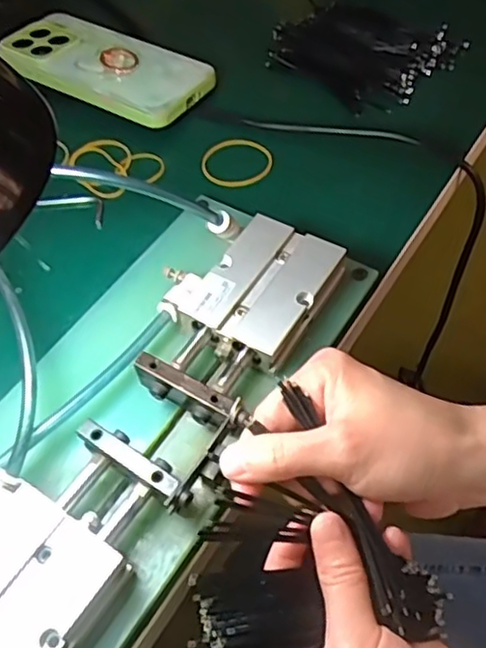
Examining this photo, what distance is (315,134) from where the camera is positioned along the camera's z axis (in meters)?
0.413

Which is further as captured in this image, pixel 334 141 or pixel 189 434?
pixel 334 141

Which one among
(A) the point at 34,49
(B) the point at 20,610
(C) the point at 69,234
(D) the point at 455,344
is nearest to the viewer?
(B) the point at 20,610

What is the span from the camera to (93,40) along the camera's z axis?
46.8 cm

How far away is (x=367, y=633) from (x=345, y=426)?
0.248 feet

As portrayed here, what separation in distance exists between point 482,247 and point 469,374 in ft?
1.117

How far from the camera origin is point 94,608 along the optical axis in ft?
0.821

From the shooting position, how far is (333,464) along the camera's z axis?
0.825 feet

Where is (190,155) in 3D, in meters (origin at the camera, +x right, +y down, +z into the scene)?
(-0.035, -0.111, 0.420)

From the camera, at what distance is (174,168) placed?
1.376 feet

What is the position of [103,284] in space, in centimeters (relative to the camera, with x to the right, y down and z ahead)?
(-7.9, -2.3, 36.4)

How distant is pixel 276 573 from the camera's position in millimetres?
265

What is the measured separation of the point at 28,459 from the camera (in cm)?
28.1

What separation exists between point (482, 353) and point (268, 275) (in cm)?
100.4

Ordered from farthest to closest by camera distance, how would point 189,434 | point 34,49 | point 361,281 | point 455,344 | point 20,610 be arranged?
point 455,344
point 34,49
point 361,281
point 189,434
point 20,610

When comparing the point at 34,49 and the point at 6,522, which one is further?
the point at 34,49

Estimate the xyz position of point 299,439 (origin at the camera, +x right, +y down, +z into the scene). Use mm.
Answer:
(23, 46, 256)

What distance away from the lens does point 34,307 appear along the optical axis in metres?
0.359

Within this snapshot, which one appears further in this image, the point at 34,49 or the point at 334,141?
the point at 34,49

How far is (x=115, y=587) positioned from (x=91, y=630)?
1.8cm

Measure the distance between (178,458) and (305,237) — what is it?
130mm

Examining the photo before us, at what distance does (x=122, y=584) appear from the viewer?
0.255 metres

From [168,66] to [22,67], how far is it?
101 mm
